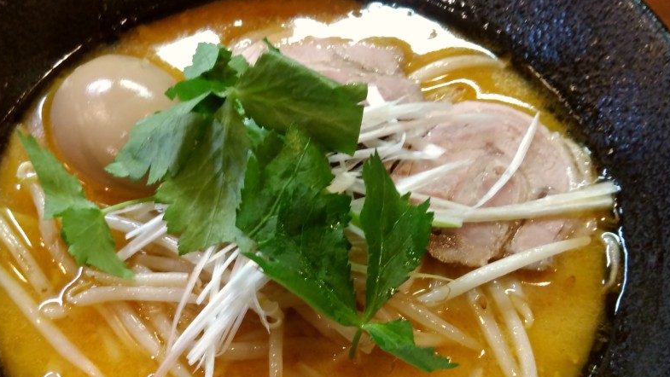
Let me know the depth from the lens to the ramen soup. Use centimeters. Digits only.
25.4
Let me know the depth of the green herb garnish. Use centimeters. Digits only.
23.1
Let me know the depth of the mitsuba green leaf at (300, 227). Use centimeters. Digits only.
22.8
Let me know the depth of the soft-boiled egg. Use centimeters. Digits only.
26.9
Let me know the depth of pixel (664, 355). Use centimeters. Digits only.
23.9
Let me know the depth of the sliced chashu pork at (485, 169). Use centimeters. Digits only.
27.1
